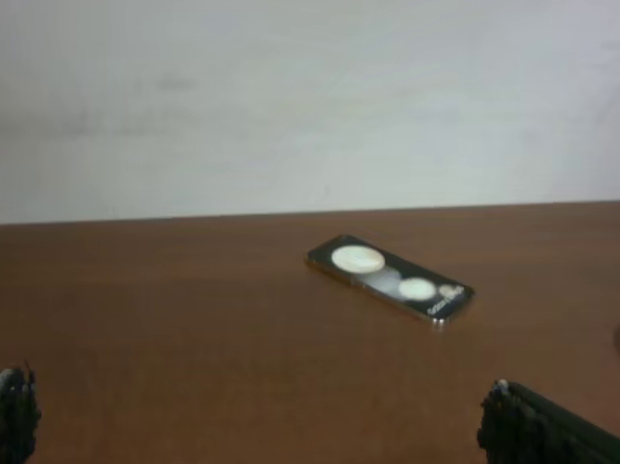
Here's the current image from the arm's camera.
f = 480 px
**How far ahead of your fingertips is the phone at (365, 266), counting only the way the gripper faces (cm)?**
about 36.6 centimeters

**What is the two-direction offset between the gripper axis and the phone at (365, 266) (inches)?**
right: 3.9 inches, then down: 7.1 inches

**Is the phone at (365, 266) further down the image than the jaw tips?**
no

